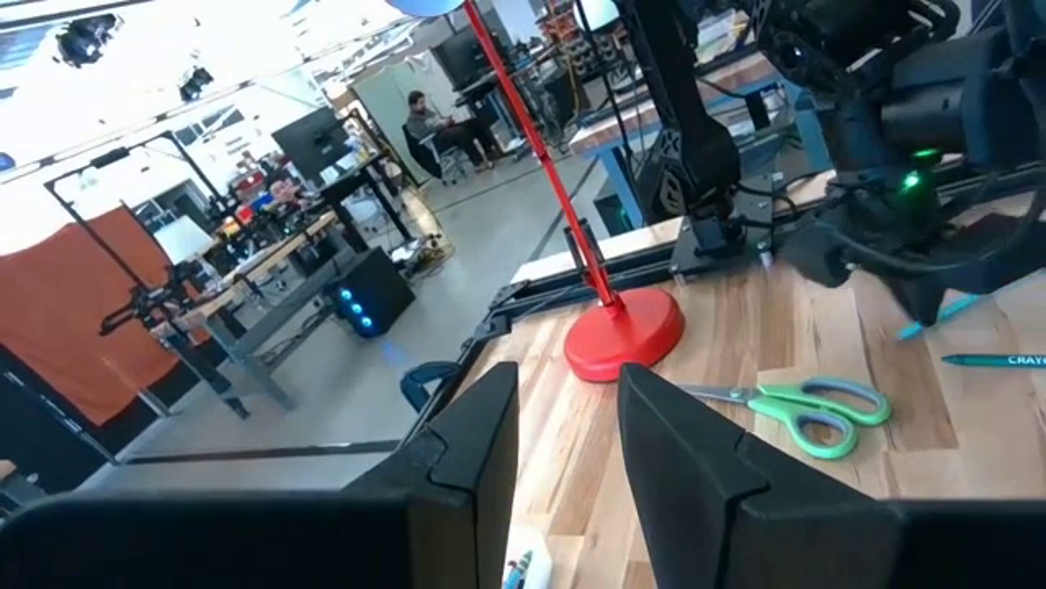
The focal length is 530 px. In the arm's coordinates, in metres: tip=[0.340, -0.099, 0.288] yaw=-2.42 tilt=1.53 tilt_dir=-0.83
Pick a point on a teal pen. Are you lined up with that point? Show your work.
Teal pen: pixel (997, 360)
Where the gripper would land, going straight down: below the picture
Gap right in the picture ≈ 0.250 m
Gap up in the picture ≈ 0.250 m
Picture right, in the arm's axes = (cos(yaw), sin(yaw)) = (cos(-2.42), sin(-2.42)) = (-0.751, -0.661)
Picture up, in the arm's axes = (-sin(yaw), cos(yaw)) = (0.661, -0.751)
Move = gap right × picture right + gap up × picture up = 0.250 × (-0.751, -0.661) + 0.250 × (0.661, -0.751) = (-0.022, -0.353) m
Goal = tip + move = (0.340, -0.099) + (-0.022, -0.353) = (0.318, -0.452) m
Length of the move = √((-0.022)² + (-0.353)²) = 0.354 m
Lined up (within 0.02 m)? 0.354 ≥ 0.02, so no
